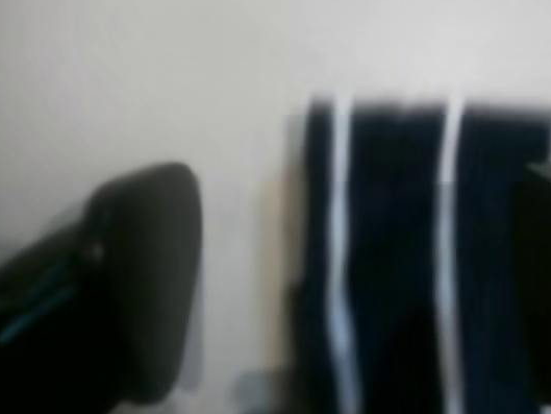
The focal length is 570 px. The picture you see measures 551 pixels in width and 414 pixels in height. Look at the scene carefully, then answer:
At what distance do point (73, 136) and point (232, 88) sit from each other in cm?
3.2

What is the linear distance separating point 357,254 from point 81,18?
0.071 meters

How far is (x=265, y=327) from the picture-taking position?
4.86 inches

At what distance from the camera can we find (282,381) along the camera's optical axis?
0.409 feet

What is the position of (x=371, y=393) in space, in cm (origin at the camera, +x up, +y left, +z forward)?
(-4.2, -2.2, 12.4)

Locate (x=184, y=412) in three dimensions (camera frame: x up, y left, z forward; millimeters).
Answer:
(-44, 19, 125)

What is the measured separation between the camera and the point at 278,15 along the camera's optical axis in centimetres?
11.7

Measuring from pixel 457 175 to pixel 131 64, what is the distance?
0.070 meters

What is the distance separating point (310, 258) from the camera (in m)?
0.122

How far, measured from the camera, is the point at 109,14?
4.56 inches

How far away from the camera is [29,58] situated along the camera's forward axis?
11.6 centimetres

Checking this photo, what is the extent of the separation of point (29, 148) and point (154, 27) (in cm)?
3.3

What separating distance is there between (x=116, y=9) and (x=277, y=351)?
0.076 metres

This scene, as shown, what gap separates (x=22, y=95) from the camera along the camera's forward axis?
0.381 feet

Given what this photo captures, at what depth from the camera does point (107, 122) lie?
117 mm

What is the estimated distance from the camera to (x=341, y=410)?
0.409 ft

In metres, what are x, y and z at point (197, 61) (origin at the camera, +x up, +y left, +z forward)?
(0.029, 0.015, 0.117)
